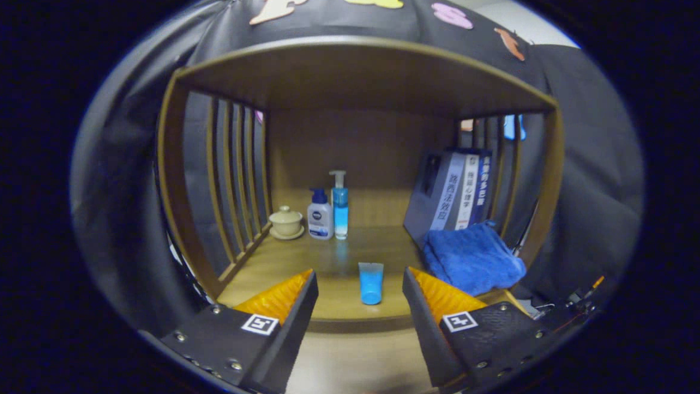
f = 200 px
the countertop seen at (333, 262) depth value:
38.2 centimetres
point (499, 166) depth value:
31.8 centimetres
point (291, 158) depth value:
50.2 centimetres
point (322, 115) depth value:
47.1 centimetres
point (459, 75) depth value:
19.1 centimetres
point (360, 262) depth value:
38.0 centimetres
